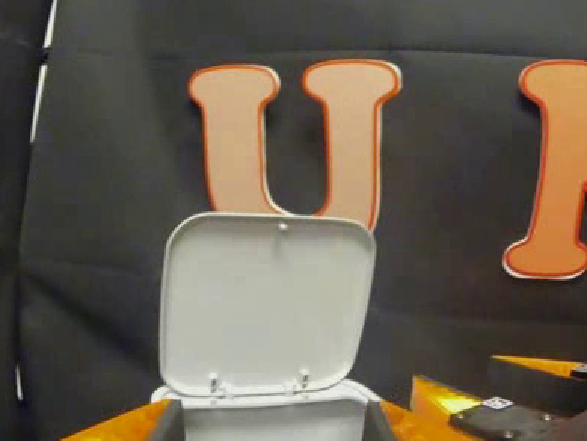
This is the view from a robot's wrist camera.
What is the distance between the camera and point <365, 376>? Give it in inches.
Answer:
roughly 29.4 in
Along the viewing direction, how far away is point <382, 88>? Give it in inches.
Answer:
roughly 24.6 in
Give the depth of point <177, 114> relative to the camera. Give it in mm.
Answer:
roughly 801 mm
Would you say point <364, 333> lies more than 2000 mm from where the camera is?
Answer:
no
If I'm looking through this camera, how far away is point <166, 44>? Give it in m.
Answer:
roughly 0.798 m
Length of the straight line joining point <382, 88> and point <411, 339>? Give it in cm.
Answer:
roughly 42.3 cm
